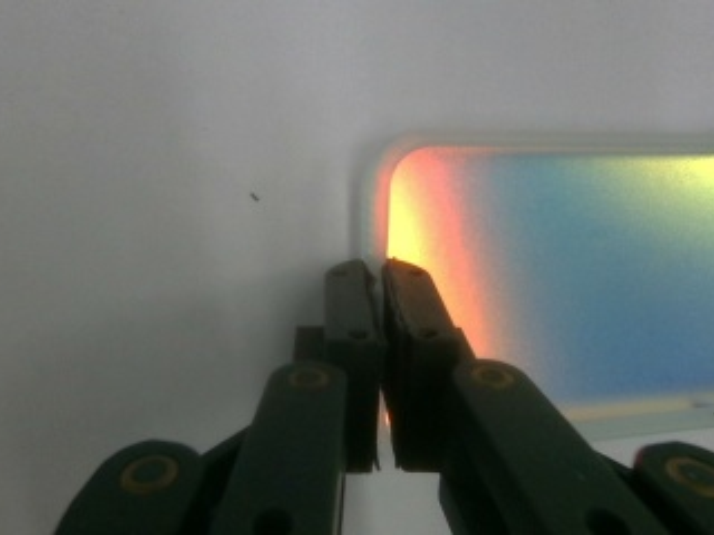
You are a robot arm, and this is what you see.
[INFO] foreground pick, the surface at column 333, row 371 vs the surface at column 710, row 299: The surface at column 333, row 371
[INFO] the surface at column 204, row 440 → the surface at column 333, row 371 length: 5 cm
[INFO] range to the surface at column 52, row 183: 9 cm
[INFO] depth at the surface at column 496, row 181: 10 cm
[INFO] the surface at column 27, row 137 camera range: 9 cm
[INFO] the surface at column 204, row 440 range from camera: 10 cm
[INFO] the surface at column 74, row 56 distance to camera: 9 cm
